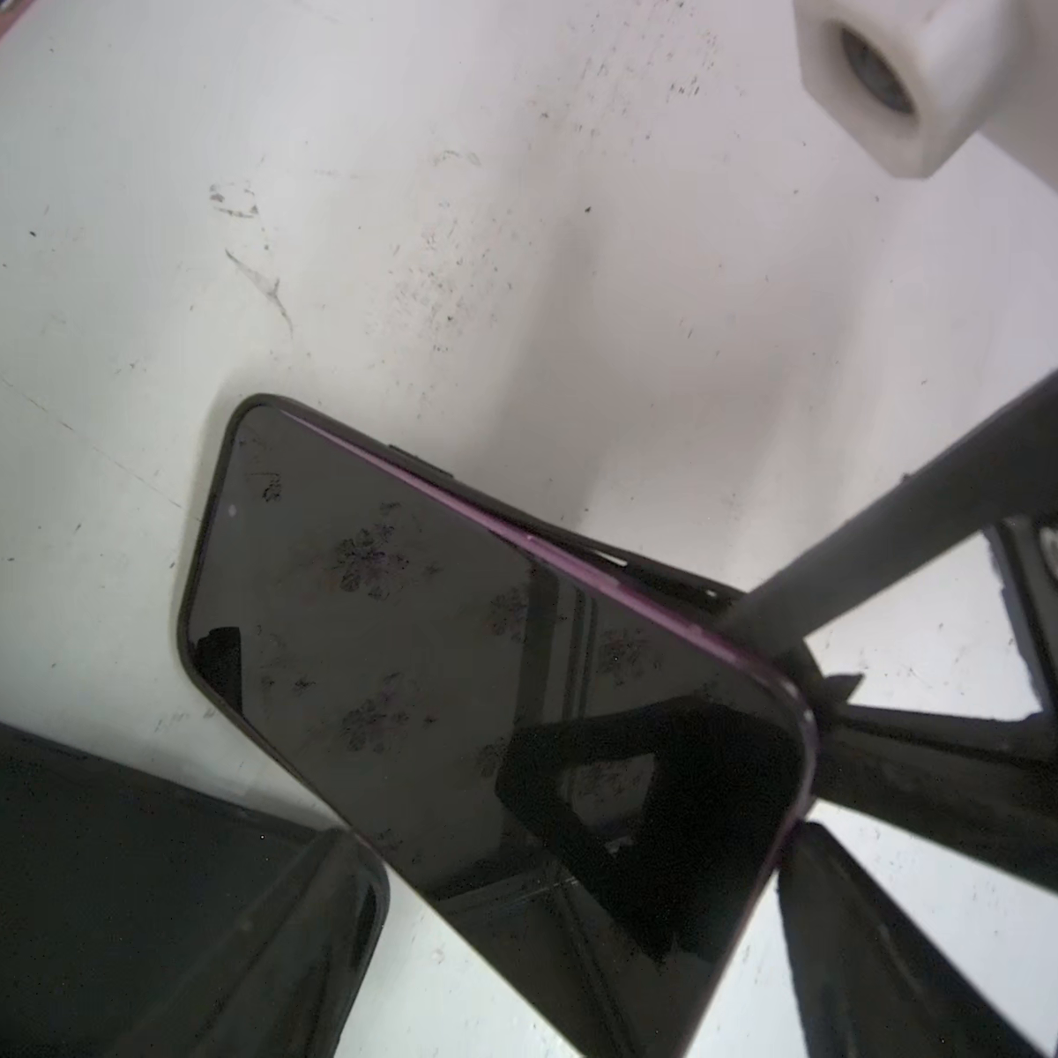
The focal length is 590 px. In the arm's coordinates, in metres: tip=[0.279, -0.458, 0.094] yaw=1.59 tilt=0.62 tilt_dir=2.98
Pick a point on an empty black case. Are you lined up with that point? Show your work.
Empty black case: pixel (14, 880)
Spot straight below the gripper: (569, 840)
Error right in the image ≈ -0.133 m
Error up in the image ≈ -0.025 m
Image right, in the arm's axes = (cos(yaw), sin(yaw)) = (cos(1.59), sin(1.59)) = (-0.019, 1.000)
Image up, in the arm's axes = (-sin(yaw), cos(yaw)) = (-1.000, -0.019)
Move = error right × image right + error up × image up = -0.133 × (-0.019, 1.000) + (-0.025) × (-1.000, -0.019) = (0.028, -0.133) m
New position = tip + move = (0.279, -0.458) + (0.028, -0.133) = (0.307, -0.591) m
Length of the move = √(0.028² + (-0.133)²) = 0.136 m
Lined up (within 0.02 m)? 0.136 ≥ 0.02, so no
